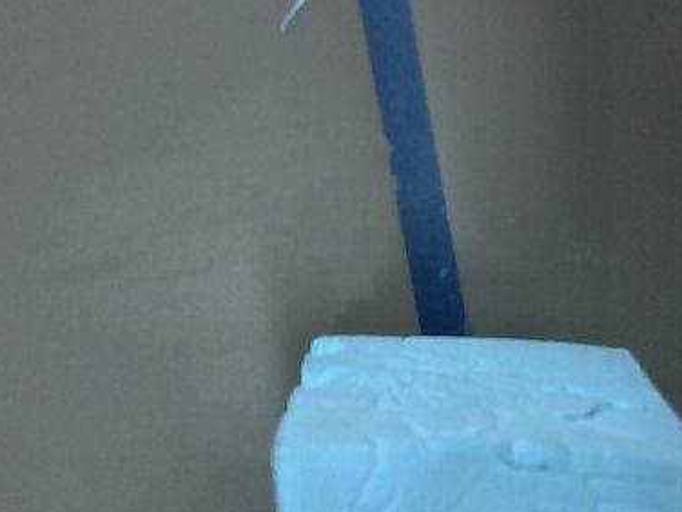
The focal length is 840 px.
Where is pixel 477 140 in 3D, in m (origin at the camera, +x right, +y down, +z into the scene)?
(0.028, -0.023, 0.170)

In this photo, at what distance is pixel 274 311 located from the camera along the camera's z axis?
17.9 cm

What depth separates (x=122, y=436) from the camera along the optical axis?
0.186m

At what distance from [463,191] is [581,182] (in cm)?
2.4

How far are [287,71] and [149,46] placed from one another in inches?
1.10

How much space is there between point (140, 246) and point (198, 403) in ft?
0.118

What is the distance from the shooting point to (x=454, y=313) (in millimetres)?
176

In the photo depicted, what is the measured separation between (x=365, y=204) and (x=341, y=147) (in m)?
0.012

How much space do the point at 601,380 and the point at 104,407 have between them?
108 millimetres

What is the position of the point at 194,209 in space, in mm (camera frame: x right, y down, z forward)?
(-30, -9, 177)

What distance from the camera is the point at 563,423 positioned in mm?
118

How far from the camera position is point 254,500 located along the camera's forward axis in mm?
185

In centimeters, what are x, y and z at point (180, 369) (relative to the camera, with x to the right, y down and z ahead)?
(-3.4, 2.4, 18.2)

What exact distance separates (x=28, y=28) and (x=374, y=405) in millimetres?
108

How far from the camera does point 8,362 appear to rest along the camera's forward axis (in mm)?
185

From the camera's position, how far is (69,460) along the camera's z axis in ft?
0.615

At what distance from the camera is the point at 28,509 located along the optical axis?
190 millimetres

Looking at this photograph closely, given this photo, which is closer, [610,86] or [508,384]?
[508,384]

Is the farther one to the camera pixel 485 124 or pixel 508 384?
pixel 485 124

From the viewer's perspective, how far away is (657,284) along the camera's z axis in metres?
0.171

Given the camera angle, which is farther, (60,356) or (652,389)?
(60,356)
